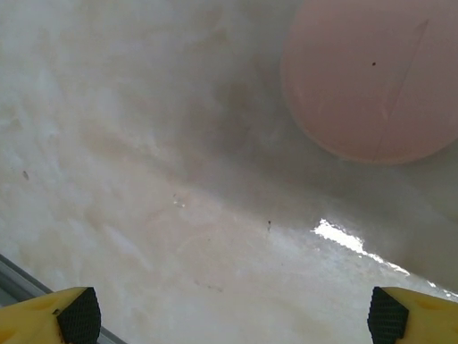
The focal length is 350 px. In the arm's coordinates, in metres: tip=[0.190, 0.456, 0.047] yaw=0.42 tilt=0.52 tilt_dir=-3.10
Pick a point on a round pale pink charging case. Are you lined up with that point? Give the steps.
Round pale pink charging case: at (392, 67)
Where the gripper would land: (281, 248)
Error right in the image ≈ 0.029 m
Error up in the image ≈ 0.060 m
Image right, in the arm's axes = (cos(yaw), sin(yaw)) = (cos(0.42), sin(0.42)) = (0.913, 0.408)
Image up, in the arm's axes = (-sin(yaw), cos(yaw)) = (-0.408, 0.913)
Move = error right × image right + error up × image up = 0.029 × (0.913, 0.408) + 0.060 × (-0.408, 0.913) = (0.002, 0.067) m
New position = tip + move = (0.190, 0.456) + (0.002, 0.067) = (0.192, 0.523) m
Length of the move = √(0.002² + 0.067²) = 0.067 m
Lined up (within 0.02 m)? 0.067 ≥ 0.02, so no
